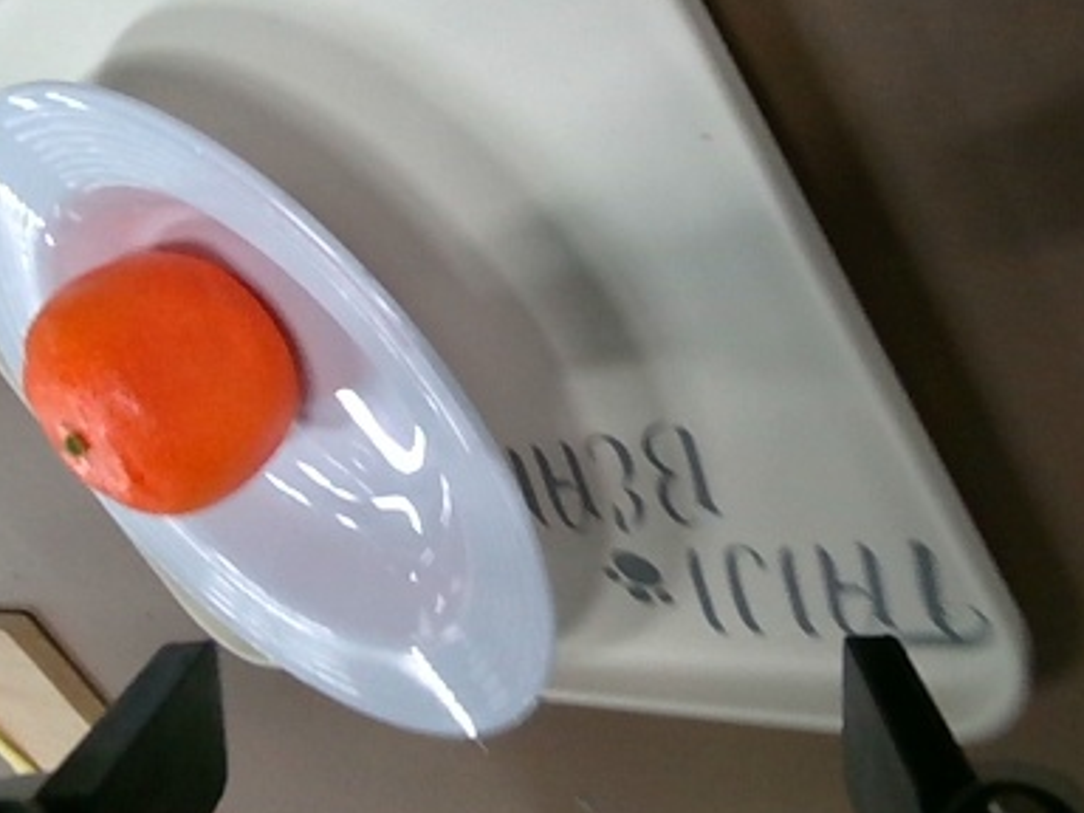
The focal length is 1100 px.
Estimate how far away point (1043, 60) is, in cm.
16.8
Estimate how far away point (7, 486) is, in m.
0.58
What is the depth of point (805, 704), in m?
0.27
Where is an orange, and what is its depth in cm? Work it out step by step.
Location: (162, 382)
Endpoints: (93, 271), (237, 487)
Size in pixels = √((237 − 93)² + (487 − 271)²) = 260 px
Real size ≈ 6.8 cm
Distance = focal length × real size / size in pixels = 1100 × 6.8 / 260 = 28.8 cm
